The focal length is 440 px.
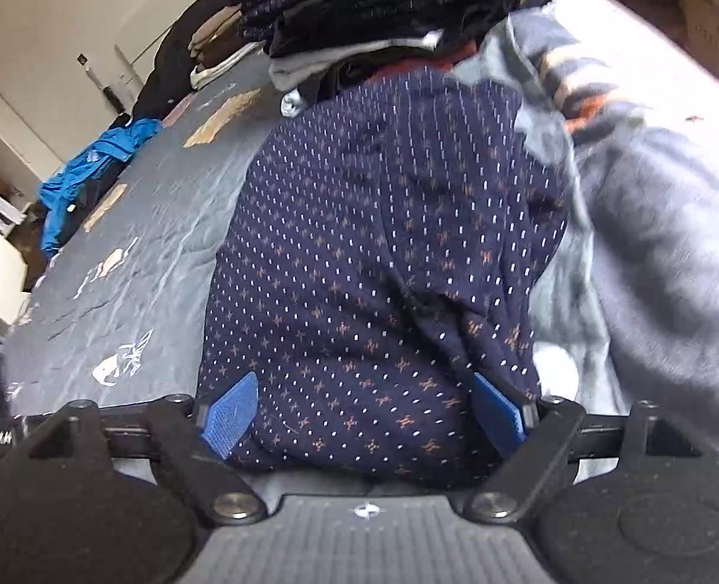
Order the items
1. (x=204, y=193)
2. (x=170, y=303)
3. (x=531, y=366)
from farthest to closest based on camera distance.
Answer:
1. (x=204, y=193)
2. (x=170, y=303)
3. (x=531, y=366)

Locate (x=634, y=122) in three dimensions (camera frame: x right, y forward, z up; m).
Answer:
(0.164, 0.210, 0.100)

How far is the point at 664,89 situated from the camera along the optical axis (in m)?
0.259

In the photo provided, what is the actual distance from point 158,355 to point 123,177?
113.0cm

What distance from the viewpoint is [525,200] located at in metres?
0.193

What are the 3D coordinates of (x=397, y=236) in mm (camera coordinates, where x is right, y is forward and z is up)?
(17, 195, 25)

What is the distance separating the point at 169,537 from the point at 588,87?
336 millimetres

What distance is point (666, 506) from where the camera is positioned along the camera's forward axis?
0.050 m

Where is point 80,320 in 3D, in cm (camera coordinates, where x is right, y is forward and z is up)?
(-46.6, 63.0, -5.2)

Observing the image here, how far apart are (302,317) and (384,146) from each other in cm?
10.6

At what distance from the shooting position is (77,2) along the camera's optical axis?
5.092 feet

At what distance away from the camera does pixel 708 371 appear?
11.9 centimetres

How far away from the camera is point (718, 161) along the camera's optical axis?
6.69 inches

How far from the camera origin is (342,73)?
0.429m

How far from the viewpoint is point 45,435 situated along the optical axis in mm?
69

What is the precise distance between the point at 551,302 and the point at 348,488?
0.432 ft

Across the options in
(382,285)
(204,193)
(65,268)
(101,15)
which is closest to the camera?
(382,285)

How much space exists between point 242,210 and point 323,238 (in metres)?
0.088

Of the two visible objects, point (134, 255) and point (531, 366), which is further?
point (134, 255)

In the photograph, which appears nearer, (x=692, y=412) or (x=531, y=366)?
(x=692, y=412)

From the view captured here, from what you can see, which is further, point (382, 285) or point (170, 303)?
point (170, 303)

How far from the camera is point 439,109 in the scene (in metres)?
0.227

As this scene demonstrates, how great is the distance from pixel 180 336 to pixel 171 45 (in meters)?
1.436
